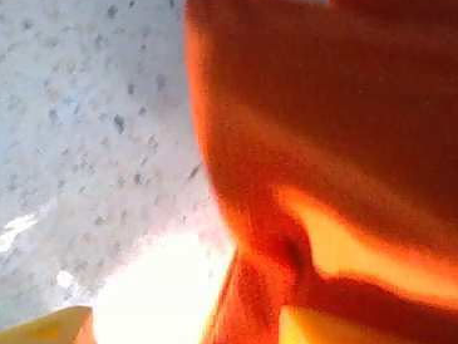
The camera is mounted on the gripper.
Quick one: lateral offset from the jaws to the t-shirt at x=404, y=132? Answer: 2.6 centimeters right, approximately.
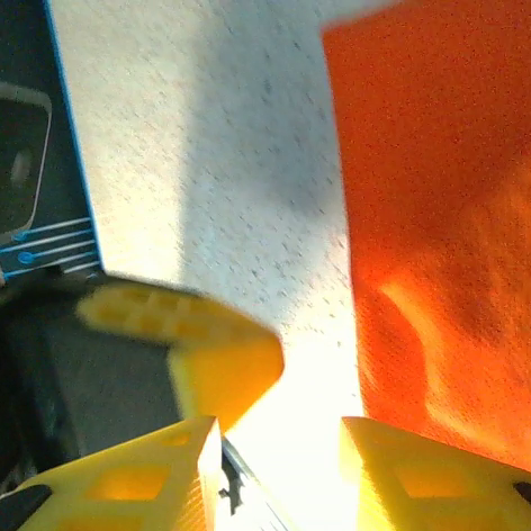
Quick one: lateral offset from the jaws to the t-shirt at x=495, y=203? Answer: 6.4 centimeters right, approximately.
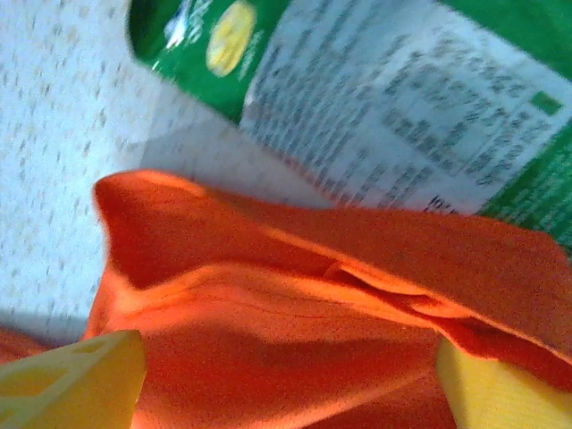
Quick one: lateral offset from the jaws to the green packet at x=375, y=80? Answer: 1.7 centimeters right, approximately.
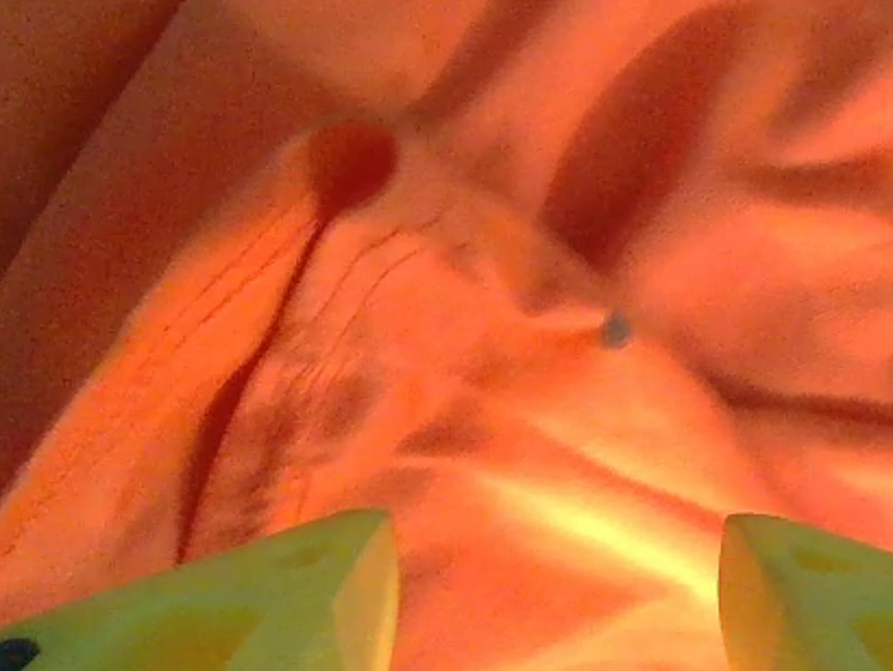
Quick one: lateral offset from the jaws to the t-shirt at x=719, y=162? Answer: 3.4 centimeters right, approximately.
